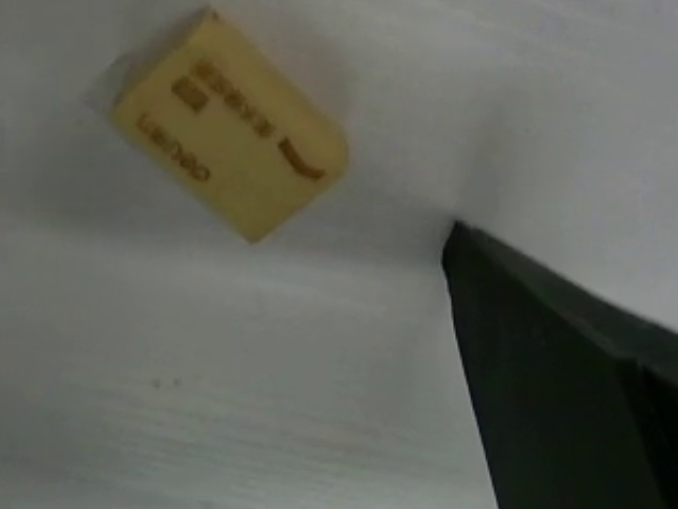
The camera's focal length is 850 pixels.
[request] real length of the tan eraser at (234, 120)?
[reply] 3cm
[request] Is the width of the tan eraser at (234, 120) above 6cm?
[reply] no
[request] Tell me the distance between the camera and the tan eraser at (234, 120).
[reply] 13cm
